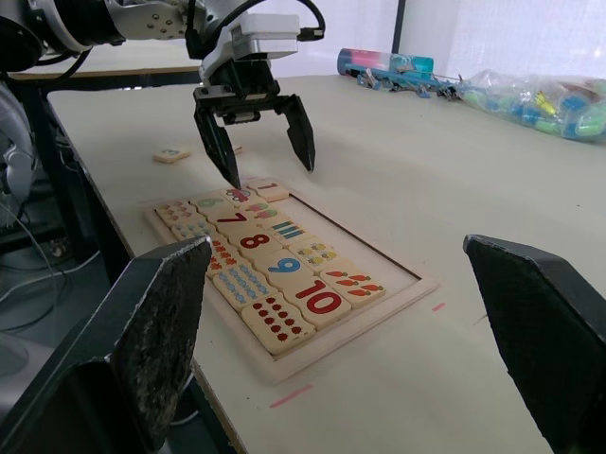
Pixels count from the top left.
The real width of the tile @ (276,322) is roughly 29 mm.
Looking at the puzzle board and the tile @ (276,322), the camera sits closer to the tile.
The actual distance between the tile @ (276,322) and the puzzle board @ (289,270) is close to 47 mm.
